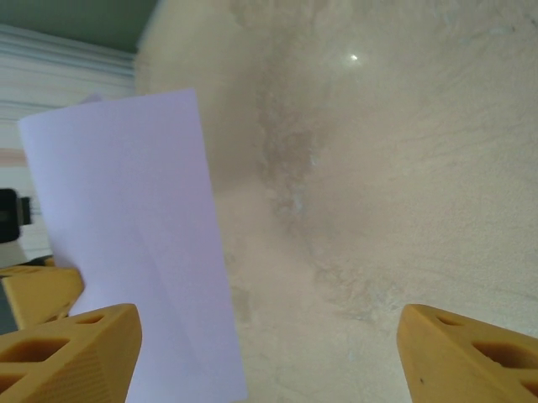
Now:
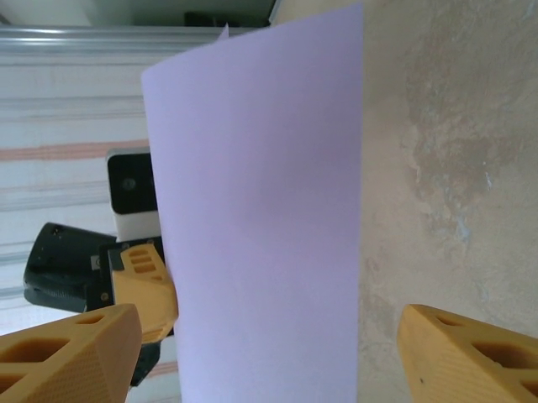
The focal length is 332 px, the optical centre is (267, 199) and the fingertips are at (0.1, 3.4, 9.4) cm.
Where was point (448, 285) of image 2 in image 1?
[290, 253]
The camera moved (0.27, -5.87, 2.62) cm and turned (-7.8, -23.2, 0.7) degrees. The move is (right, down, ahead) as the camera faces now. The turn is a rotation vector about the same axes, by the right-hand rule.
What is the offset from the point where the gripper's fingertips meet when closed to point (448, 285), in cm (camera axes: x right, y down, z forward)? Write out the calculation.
Same point in image 1: (290, 253)
Lens distortion: small
Corrected for the turn = (290, 253) rotated by (7.8, 23.2, -0.7) degrees = (437, 209)
Shift in y = 209 − 285 = -76 px
Pixels from centre = 209 − 199 = 10 px
Depth = (focal length × move down − pixels from centre × move ahead) / shift = (332 × (-5.87) − 10 × 2.62) / (-76) = (-1948.84 − 26.2) / (-76) = -1975.04 / (-76) = 26.0 cm
Right of the camera ≈ 14.3 cm
Down from the camera ≈ 6.8 cm
From the fingertips = (right, down, depth) − fingertips = (14.3, 6.8, 26.0) − (0.1, 3.4, 9.4) = (14.2, 3.4, 16.6) cm
Between the fingers? no
